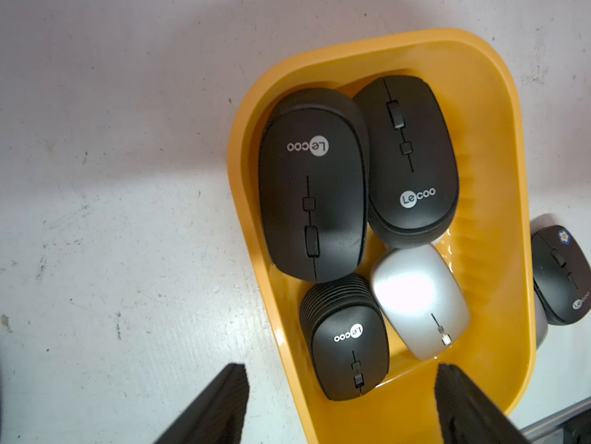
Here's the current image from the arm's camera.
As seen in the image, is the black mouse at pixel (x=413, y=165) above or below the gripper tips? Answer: above
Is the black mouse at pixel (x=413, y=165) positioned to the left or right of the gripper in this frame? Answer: right
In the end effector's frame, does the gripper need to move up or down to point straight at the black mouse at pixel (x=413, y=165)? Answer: up
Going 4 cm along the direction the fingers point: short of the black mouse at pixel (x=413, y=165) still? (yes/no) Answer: yes
